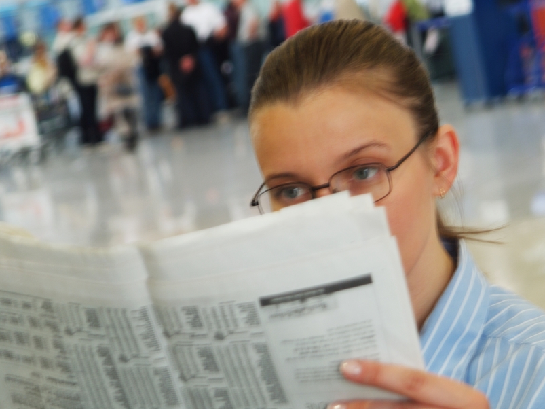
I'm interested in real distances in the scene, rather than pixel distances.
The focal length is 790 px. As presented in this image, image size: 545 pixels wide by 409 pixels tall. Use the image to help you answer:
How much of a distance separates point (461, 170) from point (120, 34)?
8.19 m

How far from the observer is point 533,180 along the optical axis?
4.32m

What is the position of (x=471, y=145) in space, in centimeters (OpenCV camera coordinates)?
(146, -43, 578)

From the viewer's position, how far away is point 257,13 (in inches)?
484

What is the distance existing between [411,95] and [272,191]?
25 centimetres

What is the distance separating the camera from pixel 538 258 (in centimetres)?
317

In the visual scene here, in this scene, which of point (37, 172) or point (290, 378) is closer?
point (290, 378)

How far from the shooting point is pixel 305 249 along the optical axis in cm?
68

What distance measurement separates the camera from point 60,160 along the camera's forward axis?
11.1 meters

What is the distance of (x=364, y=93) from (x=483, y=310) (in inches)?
12.3

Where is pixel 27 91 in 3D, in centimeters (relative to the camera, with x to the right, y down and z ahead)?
(-394, -182, 1283)

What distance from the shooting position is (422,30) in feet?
38.9

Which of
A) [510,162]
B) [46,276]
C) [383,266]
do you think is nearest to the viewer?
[383,266]

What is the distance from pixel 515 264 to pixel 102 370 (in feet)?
8.49

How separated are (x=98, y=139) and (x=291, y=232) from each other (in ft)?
38.4

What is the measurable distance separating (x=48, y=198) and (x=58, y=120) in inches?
210

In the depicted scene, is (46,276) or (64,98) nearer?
(46,276)

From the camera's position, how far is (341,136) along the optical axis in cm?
94

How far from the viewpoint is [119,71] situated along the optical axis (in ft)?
37.0

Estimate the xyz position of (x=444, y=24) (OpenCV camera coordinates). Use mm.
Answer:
(1977, -2058, 9061)

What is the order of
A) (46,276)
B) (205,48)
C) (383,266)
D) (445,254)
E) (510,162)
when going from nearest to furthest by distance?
(383,266), (46,276), (445,254), (510,162), (205,48)

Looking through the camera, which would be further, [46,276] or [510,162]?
[510,162]

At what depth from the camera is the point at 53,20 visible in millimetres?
21327
